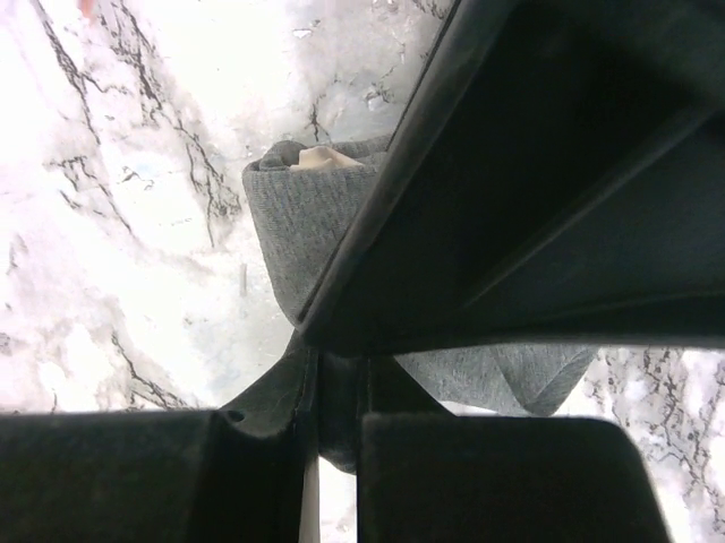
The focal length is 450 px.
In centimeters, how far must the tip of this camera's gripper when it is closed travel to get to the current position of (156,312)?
6.8

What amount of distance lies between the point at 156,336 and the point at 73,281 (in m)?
0.034

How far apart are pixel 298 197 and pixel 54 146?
9.1 cm

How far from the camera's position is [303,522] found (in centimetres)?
6.3

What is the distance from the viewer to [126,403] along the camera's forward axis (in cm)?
16.9

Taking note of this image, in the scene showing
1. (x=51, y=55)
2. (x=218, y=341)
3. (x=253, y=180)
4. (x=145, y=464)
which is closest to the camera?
(x=145, y=464)

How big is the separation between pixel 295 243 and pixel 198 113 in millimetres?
60

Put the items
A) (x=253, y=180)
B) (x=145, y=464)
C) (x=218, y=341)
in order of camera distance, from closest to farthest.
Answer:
(x=145, y=464) < (x=253, y=180) < (x=218, y=341)

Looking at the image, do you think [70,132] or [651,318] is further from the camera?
[70,132]

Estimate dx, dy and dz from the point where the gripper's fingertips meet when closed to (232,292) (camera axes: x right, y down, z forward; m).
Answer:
(-0.040, -0.013, 0.005)

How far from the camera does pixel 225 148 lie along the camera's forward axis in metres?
0.137

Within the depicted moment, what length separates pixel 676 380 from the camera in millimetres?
165

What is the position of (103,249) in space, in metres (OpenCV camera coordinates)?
(-0.088, -0.008, 0.148)

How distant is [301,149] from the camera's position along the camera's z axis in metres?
0.129

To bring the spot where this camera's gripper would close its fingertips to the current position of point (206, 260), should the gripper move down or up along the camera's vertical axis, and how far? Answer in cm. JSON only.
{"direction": "up", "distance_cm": 2.4}

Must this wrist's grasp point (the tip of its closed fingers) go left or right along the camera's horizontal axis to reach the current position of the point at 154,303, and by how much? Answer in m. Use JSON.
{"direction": "left", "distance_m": 0.068}

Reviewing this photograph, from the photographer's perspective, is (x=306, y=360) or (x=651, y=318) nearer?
(x=651, y=318)

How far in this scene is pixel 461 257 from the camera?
72mm

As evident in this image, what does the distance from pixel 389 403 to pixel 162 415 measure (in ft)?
0.170

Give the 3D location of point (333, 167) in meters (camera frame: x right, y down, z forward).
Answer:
(-0.008, -0.025, 0.105)

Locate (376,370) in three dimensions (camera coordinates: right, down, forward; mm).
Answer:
(2, 21, 99)

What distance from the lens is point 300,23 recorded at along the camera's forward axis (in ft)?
0.412

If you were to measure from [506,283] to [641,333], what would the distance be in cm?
2.2

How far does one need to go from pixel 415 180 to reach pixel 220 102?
9.3 cm

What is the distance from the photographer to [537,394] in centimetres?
15.8

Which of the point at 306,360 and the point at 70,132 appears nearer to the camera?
the point at 306,360

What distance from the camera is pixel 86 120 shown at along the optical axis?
0.134 metres
